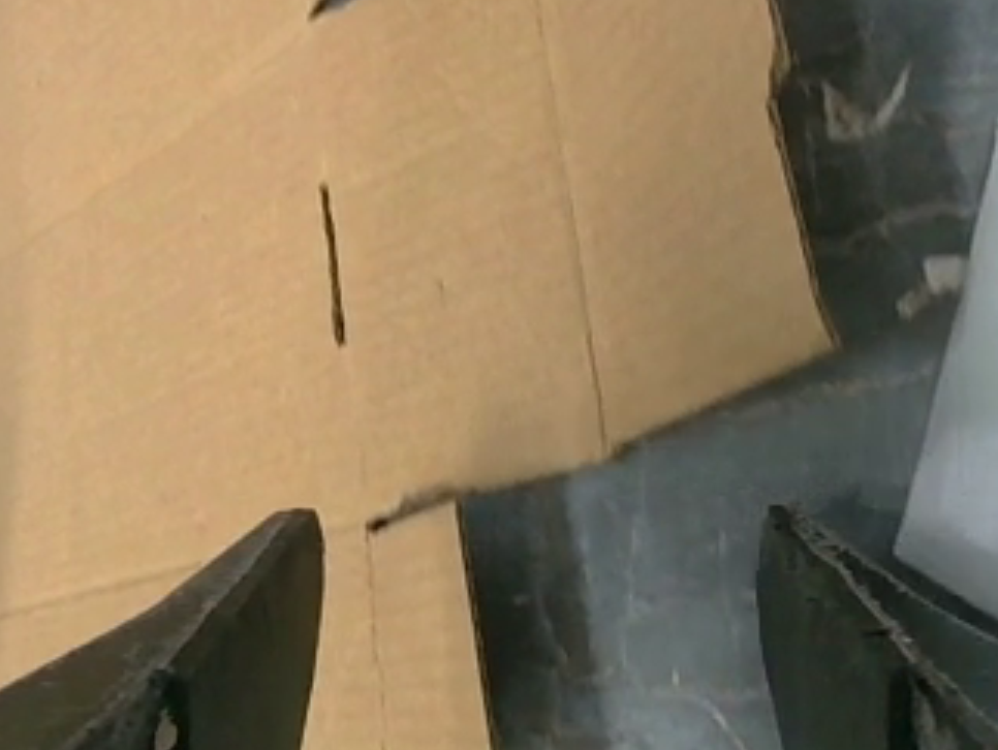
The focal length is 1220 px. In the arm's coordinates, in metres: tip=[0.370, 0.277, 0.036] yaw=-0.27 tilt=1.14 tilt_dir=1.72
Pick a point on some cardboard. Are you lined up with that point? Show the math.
Cardboard: pixel (407, 249)
Where the gripper would land if lowered straight down: (654, 542)
Gap right in the picture ~ -0.049 m
Gap up in the picture ~ 0.048 m
Picture right, in the arm's axes = (cos(yaw), sin(yaw)) = (cos(-0.27), sin(-0.27)) = (0.964, -0.267)
Picture up, in the arm's axes = (-sin(yaw), cos(yaw)) = (0.267, 0.964)
Move = gap right * picture right + gap up * picture up = -0.049 * (0.964, -0.267) + 0.048 * (0.267, 0.964) = (-0.034, 0.059) m
New position = tip + move = (0.370, 0.277) + (-0.034, 0.059) = (0.336, 0.336) m
Distance to move = sqrt((-0.034)**2 + 0.059**2) = 0.068 m
Lined up (within 0.02 m)? 0.068 >= 0.02, so no
